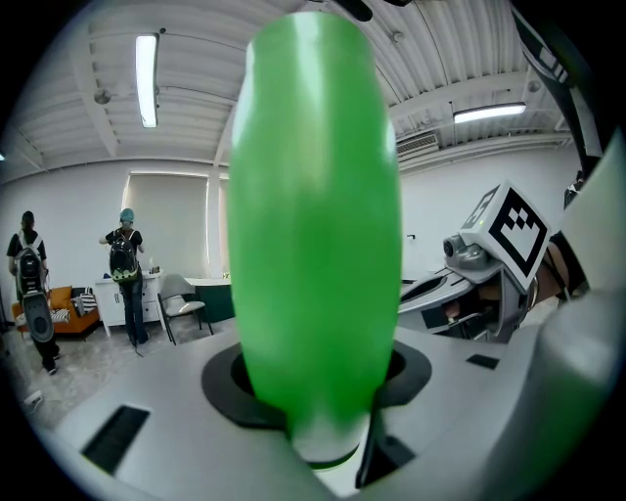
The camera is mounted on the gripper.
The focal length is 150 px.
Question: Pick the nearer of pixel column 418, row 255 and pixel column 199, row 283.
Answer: That's pixel column 199, row 283.

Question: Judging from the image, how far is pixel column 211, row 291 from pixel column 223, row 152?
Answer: My estimate is 7.7 feet.

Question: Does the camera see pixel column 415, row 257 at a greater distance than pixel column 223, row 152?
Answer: Yes.

